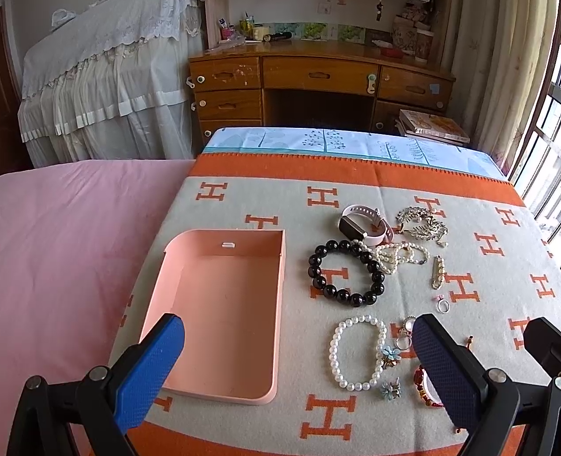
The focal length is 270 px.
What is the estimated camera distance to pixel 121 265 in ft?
1.593

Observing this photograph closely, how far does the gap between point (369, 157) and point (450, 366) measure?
0.460 metres

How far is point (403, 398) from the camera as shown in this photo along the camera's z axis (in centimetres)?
20.2

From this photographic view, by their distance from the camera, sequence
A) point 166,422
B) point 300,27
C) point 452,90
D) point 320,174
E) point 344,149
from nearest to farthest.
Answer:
point 166,422 → point 320,174 → point 344,149 → point 452,90 → point 300,27

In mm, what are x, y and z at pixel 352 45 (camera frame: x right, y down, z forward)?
(370, -991, 1184)

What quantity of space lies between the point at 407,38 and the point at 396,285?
140.9 cm

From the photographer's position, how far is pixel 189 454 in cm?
17.4

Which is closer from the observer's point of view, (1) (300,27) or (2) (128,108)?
(2) (128,108)

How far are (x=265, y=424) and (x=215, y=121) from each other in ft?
4.234

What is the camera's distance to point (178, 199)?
412mm

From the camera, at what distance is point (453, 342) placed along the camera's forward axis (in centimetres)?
7.6

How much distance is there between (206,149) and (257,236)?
301 mm

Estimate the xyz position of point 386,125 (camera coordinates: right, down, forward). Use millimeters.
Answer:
(464, -463, 1086)

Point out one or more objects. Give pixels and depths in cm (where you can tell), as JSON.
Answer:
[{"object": "pink sheet", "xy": [45, 258]}, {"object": "small gold pin", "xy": [437, 271], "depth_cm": 29.7}, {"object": "white pearl bracelet", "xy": [356, 353]}, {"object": "pink-strapped watch", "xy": [363, 227]}, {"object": "ring", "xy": [442, 304]}, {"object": "gold leaf-shaped brooch", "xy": [422, 227], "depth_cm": 35.1}]

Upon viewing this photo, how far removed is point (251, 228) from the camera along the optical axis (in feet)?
1.190

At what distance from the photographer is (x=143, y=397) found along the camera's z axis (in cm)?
6.9

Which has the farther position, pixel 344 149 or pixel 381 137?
pixel 381 137

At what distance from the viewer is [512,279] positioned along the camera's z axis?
0.277 meters
